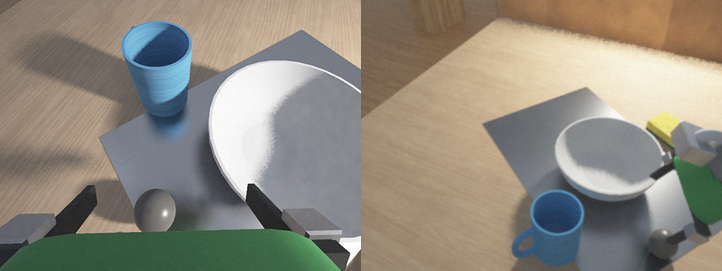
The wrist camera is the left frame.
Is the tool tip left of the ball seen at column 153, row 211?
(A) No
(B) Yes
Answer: (A)
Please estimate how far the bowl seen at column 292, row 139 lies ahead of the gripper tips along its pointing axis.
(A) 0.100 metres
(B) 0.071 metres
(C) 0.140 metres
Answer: (A)
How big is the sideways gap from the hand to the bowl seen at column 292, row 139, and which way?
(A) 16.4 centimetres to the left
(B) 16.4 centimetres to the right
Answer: (B)
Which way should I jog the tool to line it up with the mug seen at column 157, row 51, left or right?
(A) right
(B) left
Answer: (B)
